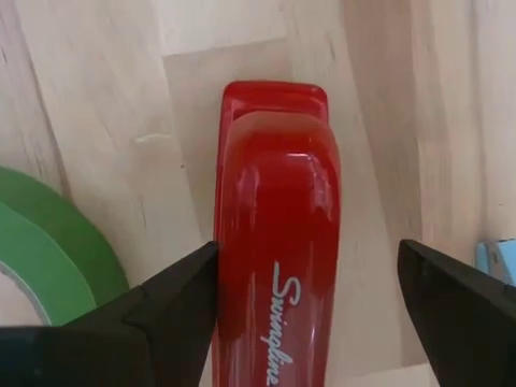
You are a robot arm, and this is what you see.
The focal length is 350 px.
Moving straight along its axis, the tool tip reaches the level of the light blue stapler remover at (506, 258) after 2 cm.
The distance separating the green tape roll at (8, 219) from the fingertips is 10 cm.
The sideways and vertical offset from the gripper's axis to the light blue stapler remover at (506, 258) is 8 cm right and 1 cm down.
